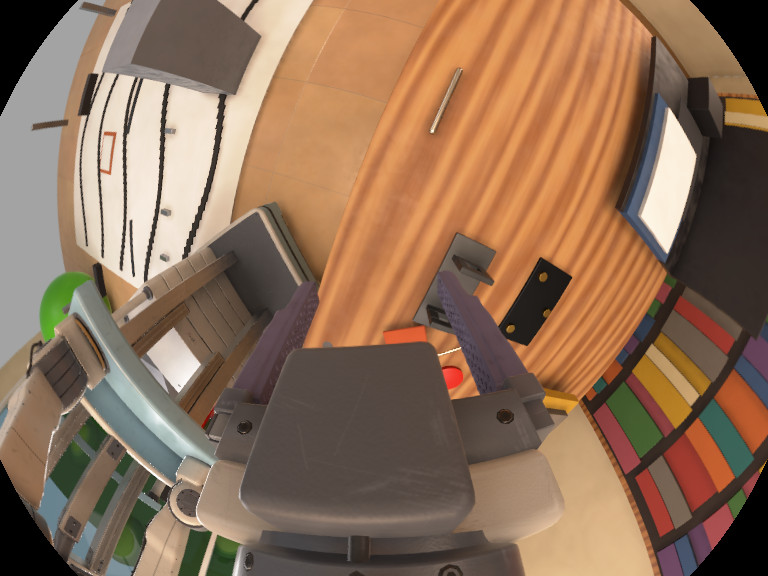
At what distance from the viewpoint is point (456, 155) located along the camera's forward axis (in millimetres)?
342

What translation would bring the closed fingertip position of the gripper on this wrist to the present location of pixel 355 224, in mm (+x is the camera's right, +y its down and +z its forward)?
(-41, -101, 228)

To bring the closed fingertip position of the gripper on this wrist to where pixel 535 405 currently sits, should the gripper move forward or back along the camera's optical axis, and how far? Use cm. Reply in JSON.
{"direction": "back", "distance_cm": 10.5}

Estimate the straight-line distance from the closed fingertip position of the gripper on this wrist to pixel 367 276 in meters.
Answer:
0.268

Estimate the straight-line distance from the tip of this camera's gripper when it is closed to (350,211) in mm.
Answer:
255

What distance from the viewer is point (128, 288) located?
4.339ft

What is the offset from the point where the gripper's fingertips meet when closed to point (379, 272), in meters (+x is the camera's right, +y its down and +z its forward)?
(-0.003, -0.026, 0.262)

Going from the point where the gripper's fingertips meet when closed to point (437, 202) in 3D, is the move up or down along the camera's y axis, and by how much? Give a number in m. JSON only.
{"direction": "up", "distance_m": 0.134}

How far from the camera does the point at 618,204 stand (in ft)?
0.978

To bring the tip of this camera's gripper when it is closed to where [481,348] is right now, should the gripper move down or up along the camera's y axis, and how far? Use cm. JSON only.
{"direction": "down", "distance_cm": 2.4}

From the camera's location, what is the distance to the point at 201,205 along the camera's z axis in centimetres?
103.6

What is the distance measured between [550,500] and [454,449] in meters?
0.031

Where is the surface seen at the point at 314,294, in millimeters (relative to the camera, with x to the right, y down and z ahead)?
(-45, 4, 159)

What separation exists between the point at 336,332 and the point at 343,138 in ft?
2.828

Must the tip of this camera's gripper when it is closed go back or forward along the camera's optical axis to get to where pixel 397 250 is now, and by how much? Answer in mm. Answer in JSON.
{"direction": "forward", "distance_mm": 244}

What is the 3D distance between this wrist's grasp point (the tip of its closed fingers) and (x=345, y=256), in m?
0.264

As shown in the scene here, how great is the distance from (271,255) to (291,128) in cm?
58.0

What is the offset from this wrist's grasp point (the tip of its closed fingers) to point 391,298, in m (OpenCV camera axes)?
(0.018, 0.019, 0.283)

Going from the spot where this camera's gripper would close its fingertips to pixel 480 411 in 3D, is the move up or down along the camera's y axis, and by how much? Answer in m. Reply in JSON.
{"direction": "down", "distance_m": 0.032}

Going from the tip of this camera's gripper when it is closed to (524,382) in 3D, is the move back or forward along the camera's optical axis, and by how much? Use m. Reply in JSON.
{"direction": "back", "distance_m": 0.098}
